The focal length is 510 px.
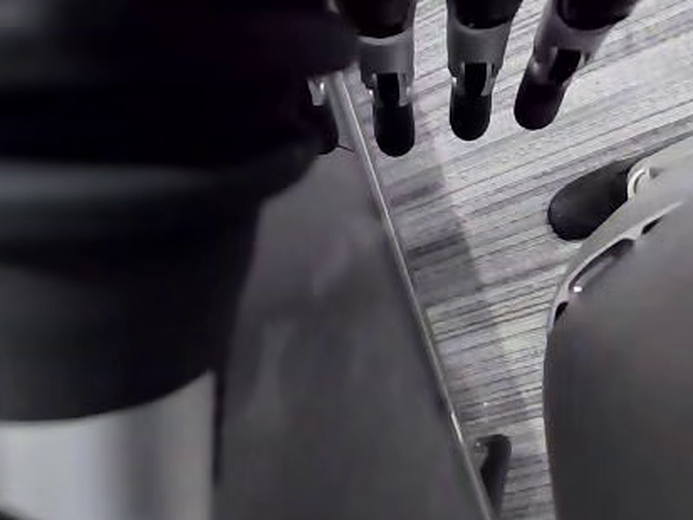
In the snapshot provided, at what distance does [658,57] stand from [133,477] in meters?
0.664

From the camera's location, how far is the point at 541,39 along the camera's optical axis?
0.134 m

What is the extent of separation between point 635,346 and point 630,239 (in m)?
0.043

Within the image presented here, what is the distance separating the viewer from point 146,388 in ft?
0.211

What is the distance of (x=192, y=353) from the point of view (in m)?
0.065

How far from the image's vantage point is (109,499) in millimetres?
68

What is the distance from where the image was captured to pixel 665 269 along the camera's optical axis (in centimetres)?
11.7

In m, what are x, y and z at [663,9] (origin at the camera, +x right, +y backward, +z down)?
(0.368, -0.534, -0.292)

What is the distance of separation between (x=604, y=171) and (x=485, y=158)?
0.463 ft

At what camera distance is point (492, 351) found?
2.013 feet

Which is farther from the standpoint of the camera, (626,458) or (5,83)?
(626,458)

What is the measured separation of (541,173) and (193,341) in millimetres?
595

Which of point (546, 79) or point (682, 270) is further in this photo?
point (546, 79)

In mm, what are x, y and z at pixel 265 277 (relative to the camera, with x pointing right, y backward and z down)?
(-35, -232, 8)

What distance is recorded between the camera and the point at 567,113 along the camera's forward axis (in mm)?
578

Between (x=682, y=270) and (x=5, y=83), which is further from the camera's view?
(x=682, y=270)

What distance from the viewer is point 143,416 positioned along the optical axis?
0.066 meters

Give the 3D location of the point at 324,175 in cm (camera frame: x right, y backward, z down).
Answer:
(-1.3, -32.8, -5.5)

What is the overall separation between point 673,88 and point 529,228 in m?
0.230

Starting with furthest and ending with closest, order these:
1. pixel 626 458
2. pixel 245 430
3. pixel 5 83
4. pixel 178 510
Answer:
pixel 245 430
pixel 626 458
pixel 178 510
pixel 5 83

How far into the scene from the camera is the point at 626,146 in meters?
0.555

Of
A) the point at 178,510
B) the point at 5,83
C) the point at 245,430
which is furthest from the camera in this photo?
the point at 245,430

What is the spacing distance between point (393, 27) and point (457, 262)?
52.3 cm
